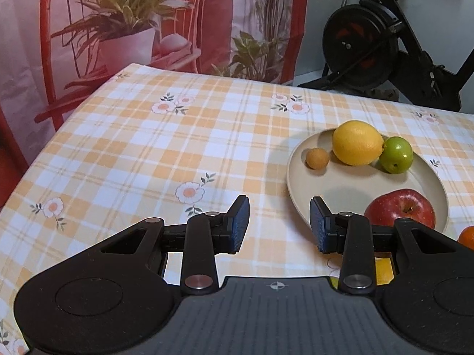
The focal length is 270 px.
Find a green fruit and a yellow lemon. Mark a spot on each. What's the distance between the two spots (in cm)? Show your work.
Green fruit: pixel (396, 158), depth ≈ 30.7 cm
Yellow lemon: pixel (356, 142), depth ≈ 30.3 cm
Difference across the image ≈ 5.8 cm
Depth difference = 30.7 - 30.3 = 0.4 cm
Straight-line distance = √(difference across the image² + depth difference²) = √(5.8² + 0.4²) = 5.8 cm
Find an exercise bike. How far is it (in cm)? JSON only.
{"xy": [362, 54], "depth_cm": 132.1}
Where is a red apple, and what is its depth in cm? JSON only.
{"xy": [404, 202], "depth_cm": 21.7}
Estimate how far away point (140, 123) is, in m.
0.354
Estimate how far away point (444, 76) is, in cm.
103.7
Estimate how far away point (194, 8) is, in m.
0.601
